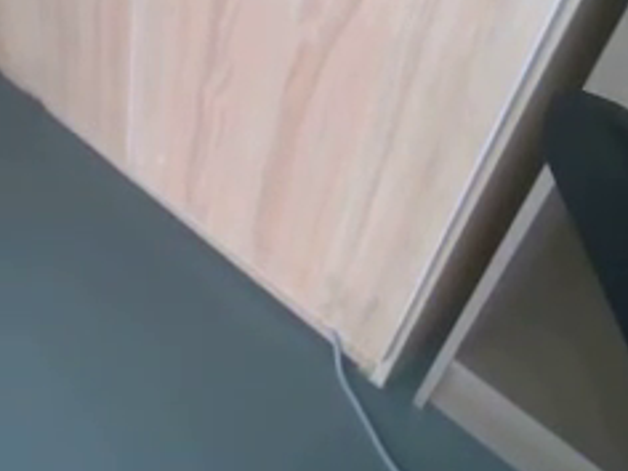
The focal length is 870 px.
- Next: the surface at column 299, row 89 or the floor at column 62, row 328, which is closer to the camera?
- Closer: the surface at column 299, row 89
- Which of the surface at column 83, row 41 or the surface at column 424, row 200 is the shorter distance from the camera?
- The surface at column 424, row 200 is in front.
- Say the depth of the surface at column 142, row 33. In centimeters, please.
- 91.3 cm.
